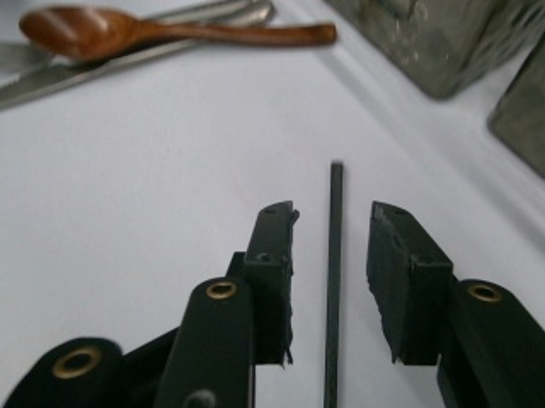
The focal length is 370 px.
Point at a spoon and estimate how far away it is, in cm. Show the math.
Position in the image: (86, 33)
Edge pixels: (26, 34), (336, 34)
Span in pixels = 336 − 26 = 310 px
Real span ≈ 17.9 cm
Depth = focal length × real span / span in pixels = 370 × 17.9 / 310 = 21.4 cm
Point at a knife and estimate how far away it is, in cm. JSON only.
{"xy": [57, 77], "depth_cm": 22.5}
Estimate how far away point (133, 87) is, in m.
0.221
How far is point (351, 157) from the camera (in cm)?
19.2
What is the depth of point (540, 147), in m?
0.170
